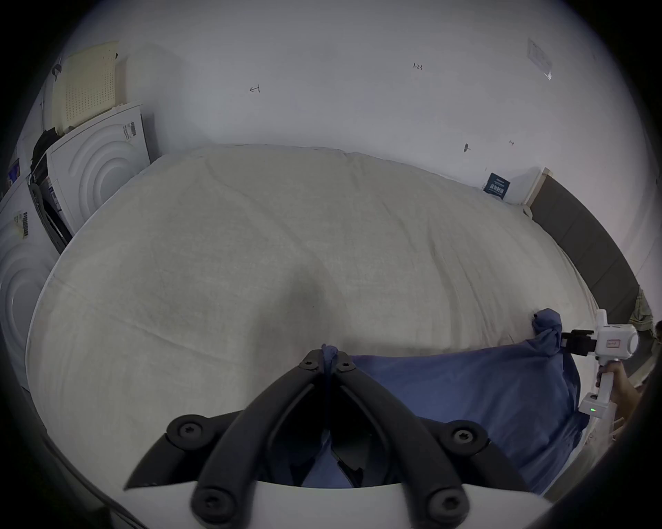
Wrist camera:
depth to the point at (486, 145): 64.3 centimeters.
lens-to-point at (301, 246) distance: 29.8 centimeters.
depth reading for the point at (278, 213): 34.9 centimeters.
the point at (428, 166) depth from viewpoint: 78.4 centimeters.
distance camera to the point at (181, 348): 17.0 centimeters.
